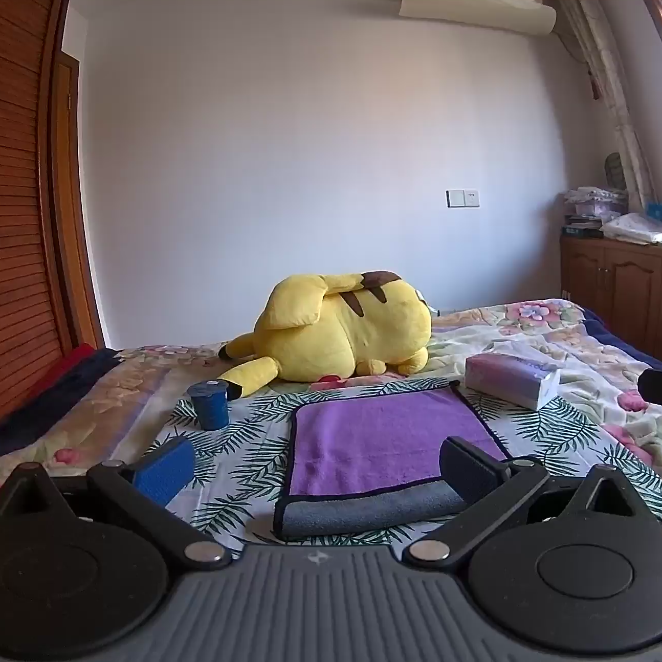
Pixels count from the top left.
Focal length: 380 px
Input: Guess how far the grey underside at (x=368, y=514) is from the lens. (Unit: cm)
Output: I'd say 36.0 centimetres.
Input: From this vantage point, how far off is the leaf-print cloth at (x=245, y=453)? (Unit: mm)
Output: It's 520 millimetres away.
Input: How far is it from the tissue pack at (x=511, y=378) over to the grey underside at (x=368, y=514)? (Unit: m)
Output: I get 0.352 metres.
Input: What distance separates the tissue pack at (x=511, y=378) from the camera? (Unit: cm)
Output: Roughly 56.2 centimetres from the viewpoint.
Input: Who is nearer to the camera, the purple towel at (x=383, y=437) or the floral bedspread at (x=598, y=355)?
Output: It's the purple towel.
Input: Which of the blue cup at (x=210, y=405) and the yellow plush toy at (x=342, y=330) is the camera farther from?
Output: The yellow plush toy is more distant.
